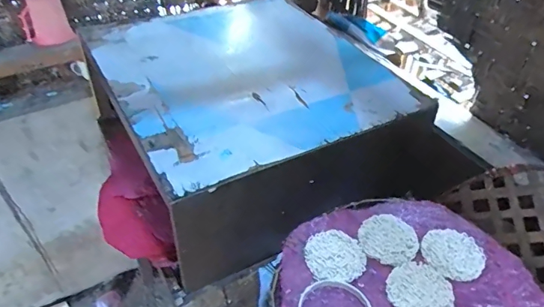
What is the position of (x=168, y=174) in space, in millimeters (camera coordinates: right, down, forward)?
(-153, 31, 650)

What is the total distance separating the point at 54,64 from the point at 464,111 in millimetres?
1064

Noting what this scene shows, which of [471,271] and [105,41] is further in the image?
[105,41]

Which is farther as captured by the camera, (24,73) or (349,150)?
(24,73)

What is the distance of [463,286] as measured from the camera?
0.551 m

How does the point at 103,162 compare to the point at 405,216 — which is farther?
the point at 103,162

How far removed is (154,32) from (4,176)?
614mm

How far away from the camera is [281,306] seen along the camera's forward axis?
0.525 m

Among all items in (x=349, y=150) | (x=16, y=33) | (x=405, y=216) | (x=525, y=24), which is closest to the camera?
(x=405, y=216)

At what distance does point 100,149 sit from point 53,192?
0.663 ft

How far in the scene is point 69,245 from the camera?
142.9 cm

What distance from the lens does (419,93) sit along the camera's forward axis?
826 mm

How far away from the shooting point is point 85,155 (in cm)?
130.1

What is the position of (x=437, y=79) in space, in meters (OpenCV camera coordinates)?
(0.441, -0.197, 1.157)

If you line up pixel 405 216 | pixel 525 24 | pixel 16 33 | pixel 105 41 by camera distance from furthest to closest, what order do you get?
pixel 16 33 > pixel 105 41 > pixel 525 24 > pixel 405 216

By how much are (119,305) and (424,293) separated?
4.344 ft

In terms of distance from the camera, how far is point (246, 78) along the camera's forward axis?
89.1 centimetres

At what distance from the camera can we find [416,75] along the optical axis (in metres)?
1.182

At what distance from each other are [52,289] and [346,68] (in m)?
1.259

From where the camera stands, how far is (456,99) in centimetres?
109.4

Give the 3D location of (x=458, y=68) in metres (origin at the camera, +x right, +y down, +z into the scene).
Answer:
(0.504, -0.228, 1.174)

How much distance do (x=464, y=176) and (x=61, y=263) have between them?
50.96 inches

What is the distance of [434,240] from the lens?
59.9cm
